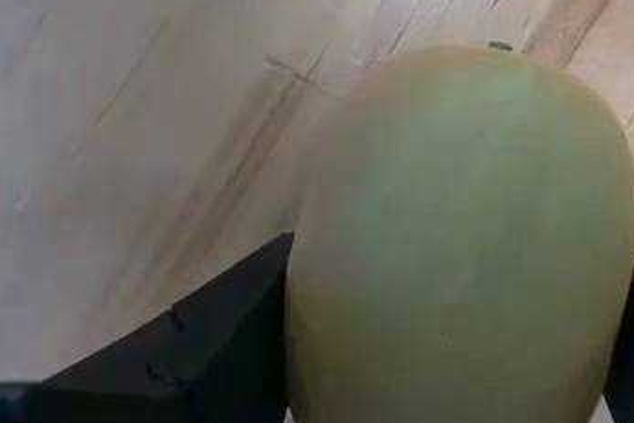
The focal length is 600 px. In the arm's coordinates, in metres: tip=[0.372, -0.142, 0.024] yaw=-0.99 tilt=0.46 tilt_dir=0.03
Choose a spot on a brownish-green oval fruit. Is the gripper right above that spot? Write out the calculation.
Brownish-green oval fruit: at (460, 271)
Spot straight below the gripper: (439, 272)
Gap right in the picture ≈ -0.009 m, ignoring height (the point only appears right of the landing spot because of the viewpoint)
Gap up in the picture ≈ 0.005 m
Picture right, in the arm's axes = (cos(yaw), sin(yaw)) = (cos(-0.99), sin(-0.99)) = (0.549, -0.836)
Picture up, in the arm's axes = (-sin(yaw), cos(yaw)) = (0.836, 0.549)
Move = gap right * picture right + gap up * picture up = -0.009 * (0.549, -0.836) + 0.005 * (0.836, 0.549) = (-0.001, 0.010) m
New position = tip + move = (0.372, -0.142) + (-0.001, 0.010) = (0.371, -0.132) m
Length of the move = sqrt((-0.001)^2 + 0.010^2) = 0.010 m
Lined up (within 0.02 m)? 0.010 < 0.02, so yes
